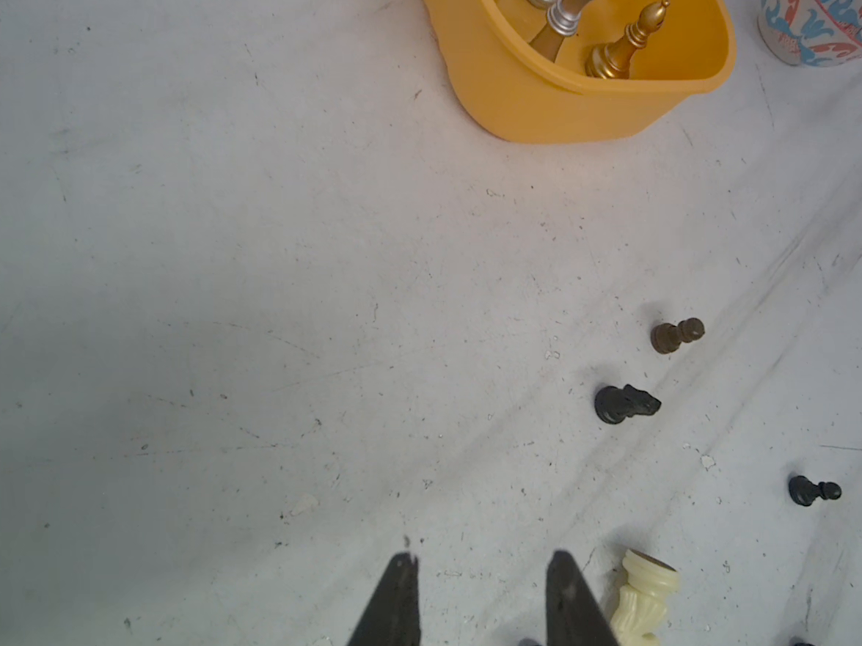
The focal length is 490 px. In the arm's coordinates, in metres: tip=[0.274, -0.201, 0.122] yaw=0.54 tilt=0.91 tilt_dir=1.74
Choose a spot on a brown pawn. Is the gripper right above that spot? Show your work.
Brown pawn: pixel (676, 336)
Where the gripper would land: (352, 534)
Offset right in the image ≈ 0.161 m
Offset up in the image ≈ 0.086 m
Image right, in the arm's axes = (cos(yaw), sin(yaw)) = (cos(0.54), sin(0.54)) = (0.858, 0.514)
Image up, in the arm's axes = (-sin(yaw), cos(yaw)) = (-0.514, 0.858)
Move = offset right * image right + offset up * image up = 0.161 * (0.858, 0.514) + 0.086 * (-0.514, 0.858) = (0.094, 0.157) m
New position = tip + move = (0.274, -0.201) + (0.094, 0.157) = (0.368, -0.044) m
Length of the move = sqrt(0.094^2 + 0.157^2) = 0.183 m
Lined up (within 0.02 m)? 0.183 >= 0.02, so no
